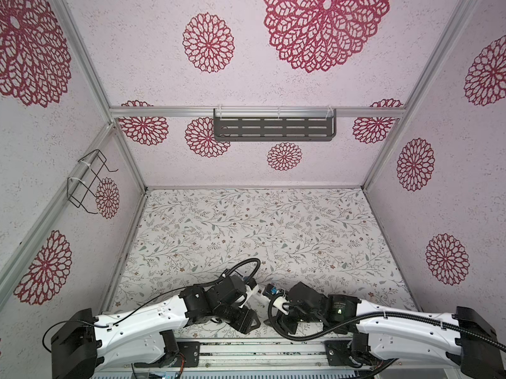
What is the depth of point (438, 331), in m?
0.449
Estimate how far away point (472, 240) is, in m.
0.705
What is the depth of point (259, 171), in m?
1.223
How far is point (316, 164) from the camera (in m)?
1.186
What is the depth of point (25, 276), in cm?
60.6
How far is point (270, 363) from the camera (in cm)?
74.6
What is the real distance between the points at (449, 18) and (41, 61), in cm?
121.6
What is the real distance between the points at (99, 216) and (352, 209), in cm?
112.0
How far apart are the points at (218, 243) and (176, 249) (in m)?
0.177
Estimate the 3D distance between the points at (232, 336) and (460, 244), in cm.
79.0
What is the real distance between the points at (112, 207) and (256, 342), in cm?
79.0
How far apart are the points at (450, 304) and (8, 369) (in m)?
1.265
